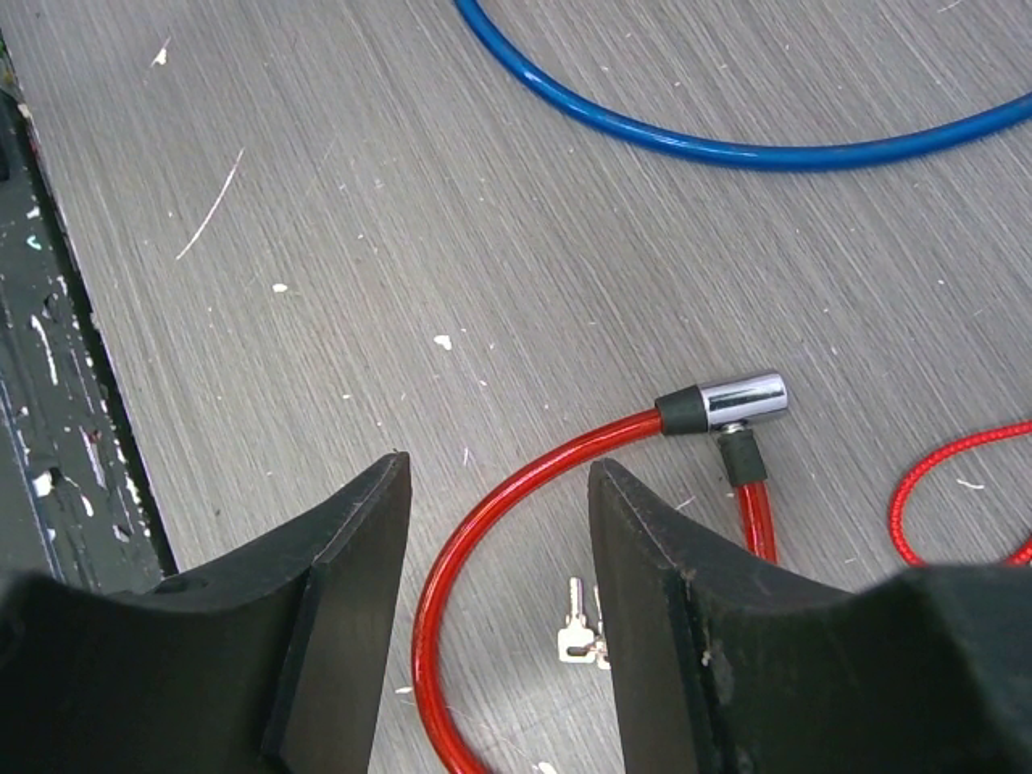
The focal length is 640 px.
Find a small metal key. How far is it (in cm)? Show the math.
Location: (574, 636)
Opposite edges: (577, 578), (577, 661)
Apparent size = 661 - 578 = 83 px
Physical size ≈ 4.0 cm
Depth = focal length · physical size / apparent size = 640 · 4.0 / 83 = 30.8 cm
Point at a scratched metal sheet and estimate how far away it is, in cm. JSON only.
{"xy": [421, 202], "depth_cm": 36.8}
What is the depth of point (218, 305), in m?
0.377
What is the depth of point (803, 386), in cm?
32.0
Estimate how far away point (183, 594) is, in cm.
7.0
